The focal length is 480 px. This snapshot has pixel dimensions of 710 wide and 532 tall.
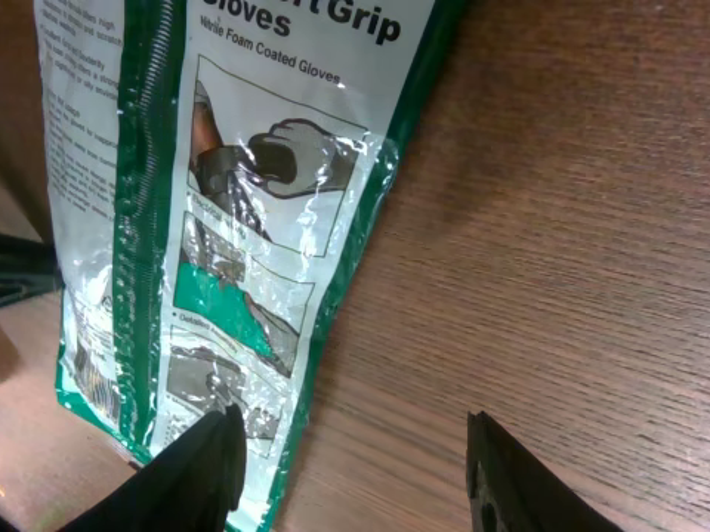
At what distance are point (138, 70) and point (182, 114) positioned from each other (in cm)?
1.8

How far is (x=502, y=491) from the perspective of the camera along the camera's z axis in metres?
0.073

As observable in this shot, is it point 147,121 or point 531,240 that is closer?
point 531,240

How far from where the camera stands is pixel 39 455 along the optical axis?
34.2 cm

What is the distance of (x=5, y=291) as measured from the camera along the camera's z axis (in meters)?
0.210

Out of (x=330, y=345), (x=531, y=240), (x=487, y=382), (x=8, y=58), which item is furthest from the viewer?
(x=8, y=58)

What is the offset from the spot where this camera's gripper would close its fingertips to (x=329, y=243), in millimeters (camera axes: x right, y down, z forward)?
(-5, -41, 37)

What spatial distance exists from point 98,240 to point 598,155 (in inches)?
6.43

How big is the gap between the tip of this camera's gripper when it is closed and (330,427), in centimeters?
8.9

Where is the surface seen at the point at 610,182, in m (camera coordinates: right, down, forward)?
(0.055, -0.018, 0.105)

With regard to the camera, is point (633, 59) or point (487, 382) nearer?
point (633, 59)

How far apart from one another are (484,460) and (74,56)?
0.159 metres

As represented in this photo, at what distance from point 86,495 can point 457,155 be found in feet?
1.160

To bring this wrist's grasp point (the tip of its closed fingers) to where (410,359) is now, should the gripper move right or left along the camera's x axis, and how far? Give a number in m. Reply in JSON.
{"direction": "right", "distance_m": 0.019}

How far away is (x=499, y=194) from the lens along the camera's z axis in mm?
117

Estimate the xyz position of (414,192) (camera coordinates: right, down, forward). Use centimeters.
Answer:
(1.6, -1.9, 12.7)

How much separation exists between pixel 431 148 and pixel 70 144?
12.3cm

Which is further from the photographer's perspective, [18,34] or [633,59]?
[18,34]

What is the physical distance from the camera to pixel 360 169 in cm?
12.0

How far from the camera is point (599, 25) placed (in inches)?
3.74

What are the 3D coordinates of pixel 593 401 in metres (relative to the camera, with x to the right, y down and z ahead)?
(0.063, 0.036, 0.127)

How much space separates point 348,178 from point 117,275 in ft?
0.348

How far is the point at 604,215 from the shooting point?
10.8cm

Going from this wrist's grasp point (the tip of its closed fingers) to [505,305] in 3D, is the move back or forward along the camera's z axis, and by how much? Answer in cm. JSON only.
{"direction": "forward", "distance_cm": 3.3}

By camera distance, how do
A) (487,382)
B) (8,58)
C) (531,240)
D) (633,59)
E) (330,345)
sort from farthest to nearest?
(8,58) > (330,345) > (487,382) > (531,240) > (633,59)

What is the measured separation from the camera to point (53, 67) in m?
0.153

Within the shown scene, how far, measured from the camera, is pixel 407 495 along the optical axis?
0.573 feet
